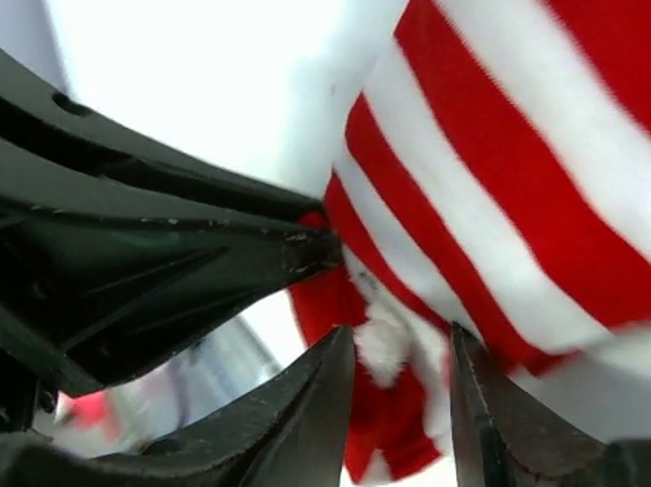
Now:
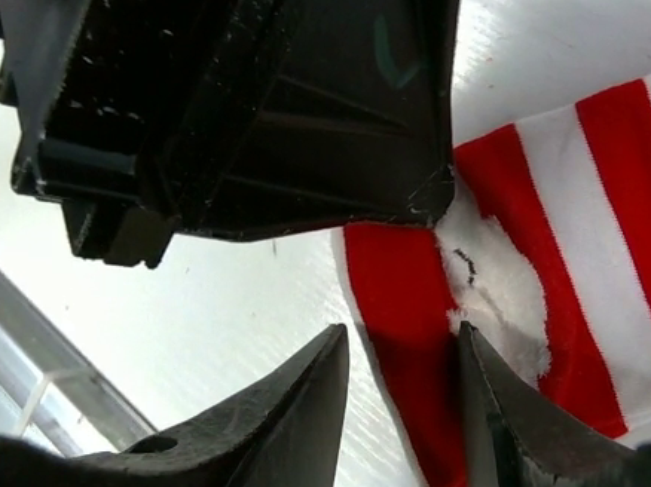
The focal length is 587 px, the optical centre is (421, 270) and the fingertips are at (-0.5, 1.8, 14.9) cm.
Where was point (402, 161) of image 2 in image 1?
[247, 257]
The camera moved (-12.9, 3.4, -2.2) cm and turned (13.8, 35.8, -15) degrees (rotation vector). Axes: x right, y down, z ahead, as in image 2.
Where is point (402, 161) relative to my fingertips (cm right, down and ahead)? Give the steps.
Match in image 1: (247, 257)
Lens distortion: small
With the camera's turn undone = (247, 257) rotated by (-13.8, -35.8, 15) degrees = (-351, 297)
Parallax in x = -351 − 402 = -753 px
Pixels from centre = -351 − 421 = -772 px
Depth = (focal length × move right − pixels from centre × move ahead) ÷ parallax = (587 × (-12.9) − (-772) × (-2.2)) ÷ (-753) = (-7572.3 − 1698.4) ÷ (-753) = -9270.7 ÷ (-753) = 12.3 cm
Right of the camera = (x − centre x) × depth ÷ focal length = (402 − 421) × 12.3 ÷ 587 = -0.4 cm
Down from the camera = (y − centre y) × depth ÷ focal length = (161 − 270) × 12.3 ÷ 587 = -2.3 cm
Offset = (right, down, depth) − fingertips = (-0.4, -2.3, 12.3) − (-0.5, 1.8, 14.9) = (0.1, -4.1, -2.6) cm
If I closed now, would that point be between the fingertips? no
